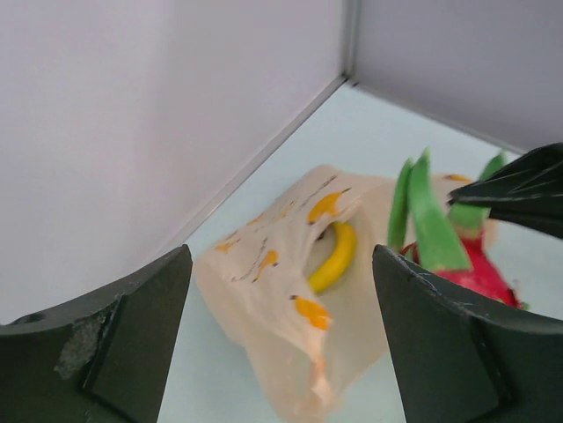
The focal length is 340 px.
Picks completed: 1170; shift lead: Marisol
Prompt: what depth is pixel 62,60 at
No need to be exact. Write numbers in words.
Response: three hundred sixty-nine millimetres

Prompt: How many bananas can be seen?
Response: Just one

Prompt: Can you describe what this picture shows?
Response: Black gripper parts are seen near a beige cloth bag with orange patches, with a yellow banana and a red and green object on a pale surface.

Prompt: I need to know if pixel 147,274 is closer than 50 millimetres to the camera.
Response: no

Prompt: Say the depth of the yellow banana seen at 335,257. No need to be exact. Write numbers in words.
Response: five hundred ninety-one millimetres

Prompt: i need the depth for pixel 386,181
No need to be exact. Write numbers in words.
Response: five hundred five millimetres

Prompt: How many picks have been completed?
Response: 1170 picks have been completed.

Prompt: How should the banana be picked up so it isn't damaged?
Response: Gently, without squeezing hard

